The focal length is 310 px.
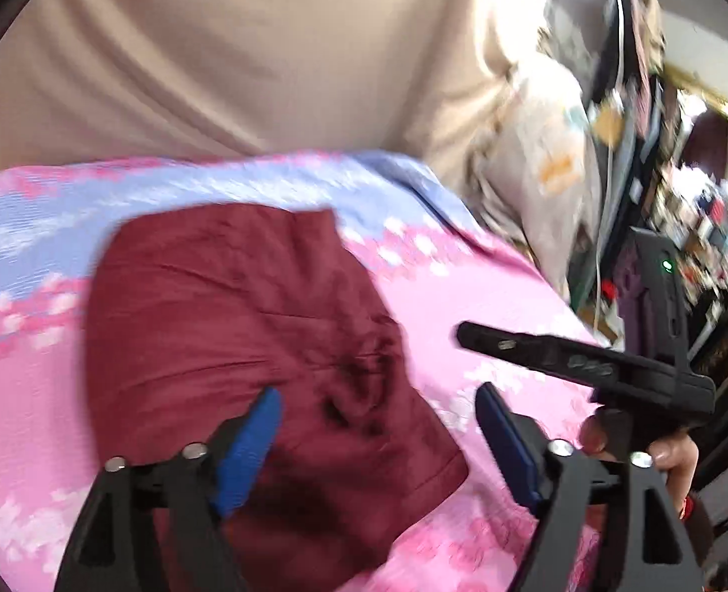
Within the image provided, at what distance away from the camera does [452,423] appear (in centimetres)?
28.9

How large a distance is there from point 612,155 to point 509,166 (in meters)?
0.413

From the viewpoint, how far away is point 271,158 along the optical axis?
600mm

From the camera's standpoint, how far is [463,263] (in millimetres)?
576

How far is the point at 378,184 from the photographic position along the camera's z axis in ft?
2.060

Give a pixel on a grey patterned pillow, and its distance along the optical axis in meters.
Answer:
(542, 178), 0.593 meters

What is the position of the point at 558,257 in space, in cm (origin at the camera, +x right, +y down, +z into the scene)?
(45.8, -9.4, 61.7)

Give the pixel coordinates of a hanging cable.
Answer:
(609, 178)

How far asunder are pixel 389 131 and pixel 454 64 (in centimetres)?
24.6

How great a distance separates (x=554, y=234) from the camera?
0.609 meters

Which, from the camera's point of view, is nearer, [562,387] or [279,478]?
[279,478]

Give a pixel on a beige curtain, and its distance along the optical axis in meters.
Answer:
(226,69), 0.392 meters

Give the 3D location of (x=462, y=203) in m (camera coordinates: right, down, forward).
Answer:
(0.224, -0.213, 0.655)

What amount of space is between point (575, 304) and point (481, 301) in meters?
0.651

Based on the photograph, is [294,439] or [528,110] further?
[528,110]

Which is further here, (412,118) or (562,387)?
(412,118)

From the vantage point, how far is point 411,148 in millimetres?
676

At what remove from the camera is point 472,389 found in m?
0.334

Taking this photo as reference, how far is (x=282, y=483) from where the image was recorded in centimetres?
16.5

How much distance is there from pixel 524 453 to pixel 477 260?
1.907 ft

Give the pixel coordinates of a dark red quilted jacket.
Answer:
[246,359]
